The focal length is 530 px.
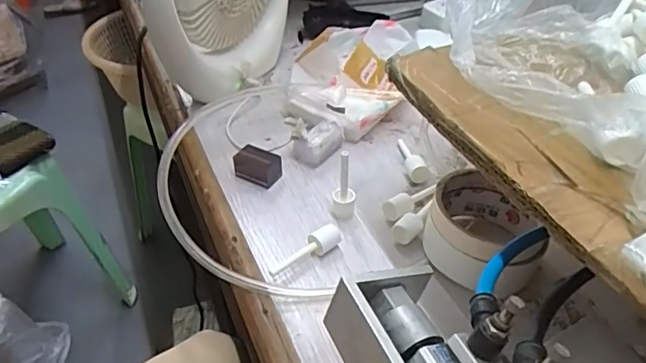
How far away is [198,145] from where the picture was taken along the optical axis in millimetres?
519

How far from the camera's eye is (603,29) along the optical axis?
1.138 feet

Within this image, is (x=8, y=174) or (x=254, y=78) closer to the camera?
(x=254, y=78)

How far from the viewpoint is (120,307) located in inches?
50.58

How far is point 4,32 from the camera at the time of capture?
1839 mm

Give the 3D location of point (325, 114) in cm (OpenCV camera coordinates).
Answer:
(0.3, -6.6, 52.8)

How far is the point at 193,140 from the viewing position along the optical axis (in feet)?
1.686

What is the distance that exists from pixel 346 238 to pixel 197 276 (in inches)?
21.98

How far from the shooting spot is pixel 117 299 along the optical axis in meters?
1.304

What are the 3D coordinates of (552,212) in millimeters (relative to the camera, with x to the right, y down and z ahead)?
(108, 15, 250)

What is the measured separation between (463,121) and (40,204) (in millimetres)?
888

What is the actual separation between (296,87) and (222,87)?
0.084m

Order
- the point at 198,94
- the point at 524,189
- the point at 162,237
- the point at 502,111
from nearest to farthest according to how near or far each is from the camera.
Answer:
the point at 524,189
the point at 502,111
the point at 198,94
the point at 162,237

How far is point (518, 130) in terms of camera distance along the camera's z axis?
0.304 metres

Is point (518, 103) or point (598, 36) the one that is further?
point (598, 36)

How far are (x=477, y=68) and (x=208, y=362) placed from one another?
0.289 m

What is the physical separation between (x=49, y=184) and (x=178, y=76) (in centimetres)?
59.1

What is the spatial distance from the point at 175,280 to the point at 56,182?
1.670ft

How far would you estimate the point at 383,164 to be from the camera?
51.2 cm

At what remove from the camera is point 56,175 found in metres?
1.036

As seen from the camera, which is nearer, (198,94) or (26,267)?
(198,94)

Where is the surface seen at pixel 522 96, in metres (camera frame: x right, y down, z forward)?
(0.105, -0.044, 0.278)

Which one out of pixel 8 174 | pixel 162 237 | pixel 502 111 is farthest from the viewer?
pixel 162 237
